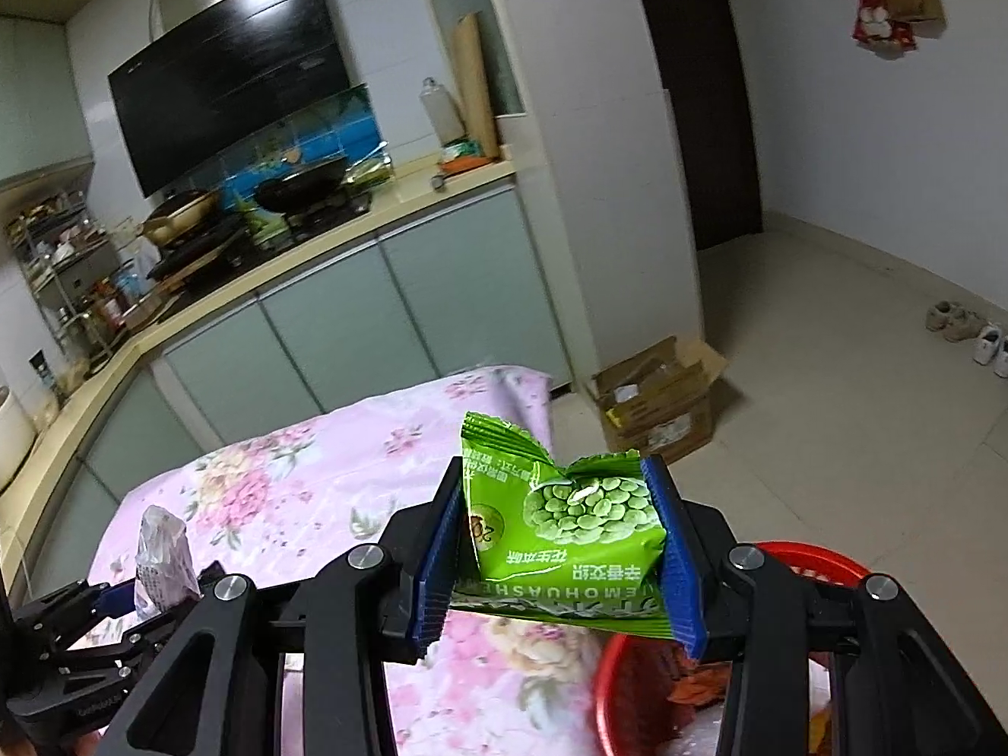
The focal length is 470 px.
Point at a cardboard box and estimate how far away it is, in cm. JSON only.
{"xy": [651, 400], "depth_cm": 108.1}
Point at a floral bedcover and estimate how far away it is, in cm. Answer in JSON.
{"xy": [495, 736], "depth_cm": 20.1}
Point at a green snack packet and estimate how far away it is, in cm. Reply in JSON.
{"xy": [567, 544], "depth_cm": 9.3}
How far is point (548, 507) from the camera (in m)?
0.10
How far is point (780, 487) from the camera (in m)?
1.03
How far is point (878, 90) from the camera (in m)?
1.24
